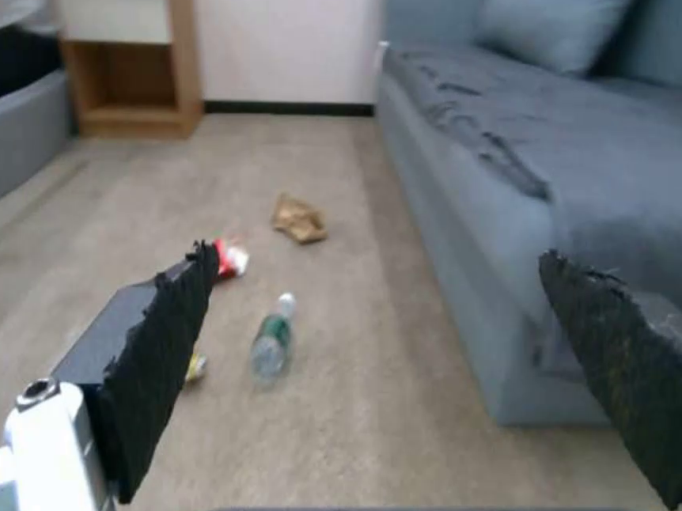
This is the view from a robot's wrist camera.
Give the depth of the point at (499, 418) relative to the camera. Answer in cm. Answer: roughly 63.5 cm
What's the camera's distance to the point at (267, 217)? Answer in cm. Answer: roughly 112.2 cm
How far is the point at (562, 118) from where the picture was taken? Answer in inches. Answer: roughly 29.6 in
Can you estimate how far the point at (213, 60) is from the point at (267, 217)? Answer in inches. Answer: roughly 37.2 in
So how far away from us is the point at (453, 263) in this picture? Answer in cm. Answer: roughly 77.1 cm
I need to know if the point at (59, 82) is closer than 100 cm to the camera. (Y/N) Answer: N
